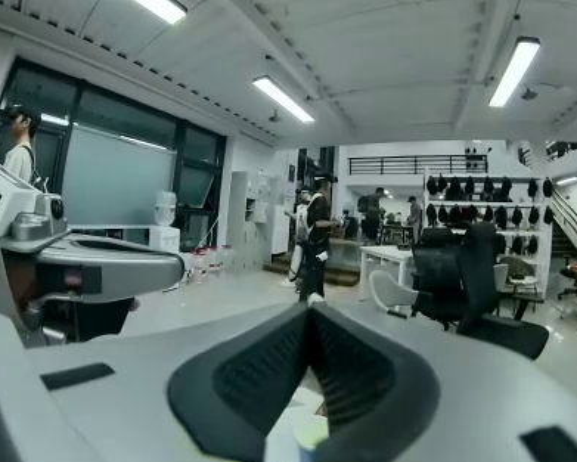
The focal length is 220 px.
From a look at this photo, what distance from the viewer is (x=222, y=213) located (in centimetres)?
408.4

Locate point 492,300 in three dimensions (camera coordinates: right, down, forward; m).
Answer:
(1.378, 0.540, 1.170)

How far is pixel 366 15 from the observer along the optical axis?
1243 millimetres

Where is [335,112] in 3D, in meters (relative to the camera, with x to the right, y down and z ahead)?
(0.703, -1.789, 3.010)

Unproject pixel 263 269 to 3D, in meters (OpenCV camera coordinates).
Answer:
(-0.490, 0.753, 4.376)

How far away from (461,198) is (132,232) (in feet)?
16.009

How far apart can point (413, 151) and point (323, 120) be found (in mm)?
2706

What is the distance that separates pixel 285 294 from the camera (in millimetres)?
3165

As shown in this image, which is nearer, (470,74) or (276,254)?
(470,74)

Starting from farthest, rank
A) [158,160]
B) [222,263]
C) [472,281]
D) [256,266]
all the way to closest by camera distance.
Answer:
1. [256,266]
2. [222,263]
3. [158,160]
4. [472,281]

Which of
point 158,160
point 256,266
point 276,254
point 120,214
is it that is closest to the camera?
point 120,214

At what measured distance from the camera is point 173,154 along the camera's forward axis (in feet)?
10.804

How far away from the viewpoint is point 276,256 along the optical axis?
4.792 metres

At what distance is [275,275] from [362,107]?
3191mm

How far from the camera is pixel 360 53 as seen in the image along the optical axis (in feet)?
5.777

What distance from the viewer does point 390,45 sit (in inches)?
60.78

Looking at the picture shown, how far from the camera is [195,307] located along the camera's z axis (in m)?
2.530

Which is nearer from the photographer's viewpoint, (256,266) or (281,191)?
(256,266)

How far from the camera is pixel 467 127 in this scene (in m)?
2.781

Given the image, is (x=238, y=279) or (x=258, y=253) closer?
(x=238, y=279)

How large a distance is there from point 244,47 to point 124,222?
2748mm

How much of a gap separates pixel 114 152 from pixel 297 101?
2.561 m

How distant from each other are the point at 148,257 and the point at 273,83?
2.402m
